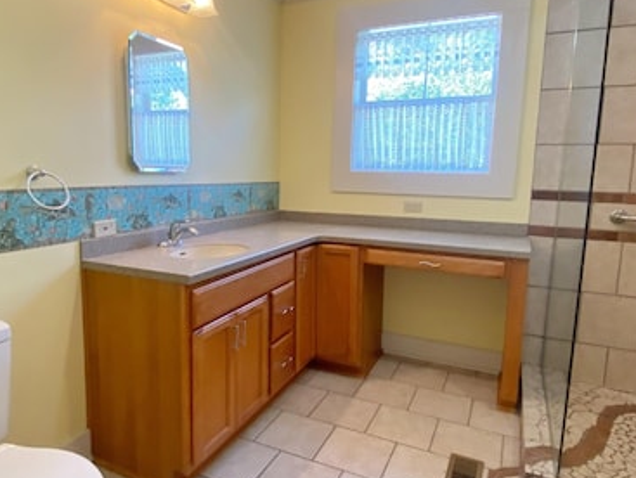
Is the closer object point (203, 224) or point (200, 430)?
point (200, 430)

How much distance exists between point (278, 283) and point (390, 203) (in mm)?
1090

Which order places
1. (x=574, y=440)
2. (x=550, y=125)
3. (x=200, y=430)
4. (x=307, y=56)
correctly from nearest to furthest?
(x=200, y=430)
(x=574, y=440)
(x=550, y=125)
(x=307, y=56)

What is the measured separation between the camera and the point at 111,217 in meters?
1.94

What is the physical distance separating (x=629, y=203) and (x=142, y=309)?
249cm

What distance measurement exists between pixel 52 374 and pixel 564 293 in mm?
2288

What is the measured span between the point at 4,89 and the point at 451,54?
2.28 metres

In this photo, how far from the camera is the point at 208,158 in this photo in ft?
8.33

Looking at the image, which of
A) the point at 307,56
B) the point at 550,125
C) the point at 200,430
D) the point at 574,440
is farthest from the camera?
the point at 307,56

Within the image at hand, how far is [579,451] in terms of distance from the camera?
2.16 m

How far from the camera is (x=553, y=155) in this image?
266 cm

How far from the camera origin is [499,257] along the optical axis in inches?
94.4

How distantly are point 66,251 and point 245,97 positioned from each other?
149 centimetres

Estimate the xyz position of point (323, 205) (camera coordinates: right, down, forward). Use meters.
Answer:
(0.02, -0.23, 3.21)

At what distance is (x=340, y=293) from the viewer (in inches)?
105

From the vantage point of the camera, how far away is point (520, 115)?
267 cm

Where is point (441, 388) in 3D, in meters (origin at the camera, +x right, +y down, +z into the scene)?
(0.69, 0.85, 2.71)

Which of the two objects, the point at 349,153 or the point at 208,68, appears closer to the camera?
the point at 208,68

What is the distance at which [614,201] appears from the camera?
2608mm

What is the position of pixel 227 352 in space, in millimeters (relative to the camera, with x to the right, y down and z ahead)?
(-375, 464, 1909)

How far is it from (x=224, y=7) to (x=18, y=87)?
136cm

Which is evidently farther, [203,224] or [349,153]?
[349,153]

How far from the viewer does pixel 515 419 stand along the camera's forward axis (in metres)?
2.40
